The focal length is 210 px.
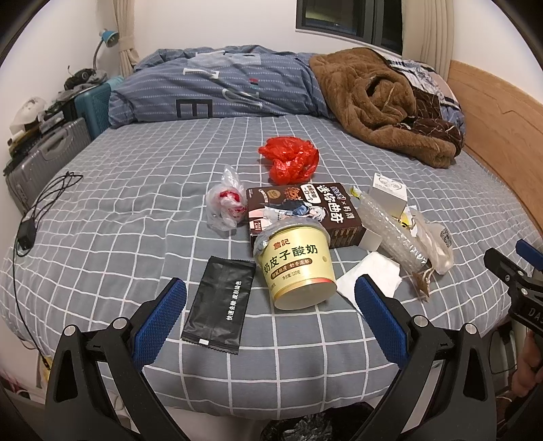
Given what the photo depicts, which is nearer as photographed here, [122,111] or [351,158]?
[351,158]

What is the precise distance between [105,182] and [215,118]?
0.50 metres

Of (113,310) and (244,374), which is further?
(113,310)

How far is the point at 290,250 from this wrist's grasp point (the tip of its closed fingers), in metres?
0.07

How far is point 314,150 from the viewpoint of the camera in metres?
0.37

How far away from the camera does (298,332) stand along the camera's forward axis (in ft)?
0.65

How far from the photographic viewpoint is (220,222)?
28.6cm

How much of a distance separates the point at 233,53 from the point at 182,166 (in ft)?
2.68

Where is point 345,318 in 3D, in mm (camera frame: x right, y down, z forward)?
(85, 106, 206)

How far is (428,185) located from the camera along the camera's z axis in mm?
437

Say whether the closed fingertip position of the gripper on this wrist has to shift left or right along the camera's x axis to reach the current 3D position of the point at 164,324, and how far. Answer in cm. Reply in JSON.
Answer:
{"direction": "left", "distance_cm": 4.8}

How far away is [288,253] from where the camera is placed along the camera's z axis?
193 mm

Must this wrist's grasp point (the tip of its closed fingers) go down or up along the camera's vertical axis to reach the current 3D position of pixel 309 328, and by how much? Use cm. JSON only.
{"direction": "down", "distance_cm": 7.8}

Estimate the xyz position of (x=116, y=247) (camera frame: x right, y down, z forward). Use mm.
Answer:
(-235, 38, 255)

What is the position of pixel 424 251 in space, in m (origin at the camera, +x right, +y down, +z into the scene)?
(0.204, 0.037, 0.218)

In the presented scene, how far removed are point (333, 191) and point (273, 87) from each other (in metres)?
0.63

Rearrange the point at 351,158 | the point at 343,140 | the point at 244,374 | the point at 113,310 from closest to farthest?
the point at 244,374 → the point at 113,310 → the point at 351,158 → the point at 343,140

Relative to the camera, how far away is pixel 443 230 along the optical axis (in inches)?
9.38

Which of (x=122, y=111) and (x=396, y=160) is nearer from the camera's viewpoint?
(x=396, y=160)

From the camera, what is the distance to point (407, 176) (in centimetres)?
47.4

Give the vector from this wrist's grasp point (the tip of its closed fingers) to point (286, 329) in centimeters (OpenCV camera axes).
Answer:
(1.8, 7.7, 6.8)

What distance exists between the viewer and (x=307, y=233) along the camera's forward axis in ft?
0.67

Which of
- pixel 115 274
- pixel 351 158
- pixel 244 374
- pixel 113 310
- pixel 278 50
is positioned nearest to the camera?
pixel 244 374

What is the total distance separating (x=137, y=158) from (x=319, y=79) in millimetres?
733

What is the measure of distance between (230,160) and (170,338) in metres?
0.38

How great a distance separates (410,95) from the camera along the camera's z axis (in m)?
0.57

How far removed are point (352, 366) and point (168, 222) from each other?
1.049 feet
